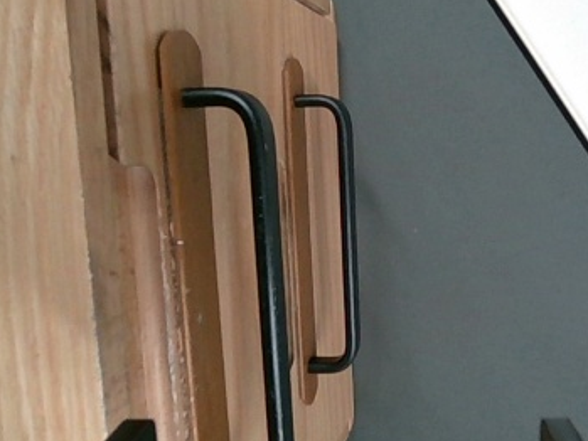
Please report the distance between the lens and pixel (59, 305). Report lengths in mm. approx. 201 mm
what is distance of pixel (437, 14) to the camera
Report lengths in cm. approx. 47.4 cm
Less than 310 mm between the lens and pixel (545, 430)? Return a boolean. true
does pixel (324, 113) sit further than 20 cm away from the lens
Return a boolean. true
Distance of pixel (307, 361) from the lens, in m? approx. 0.398 m
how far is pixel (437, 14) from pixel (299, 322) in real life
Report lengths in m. approx. 0.255 m
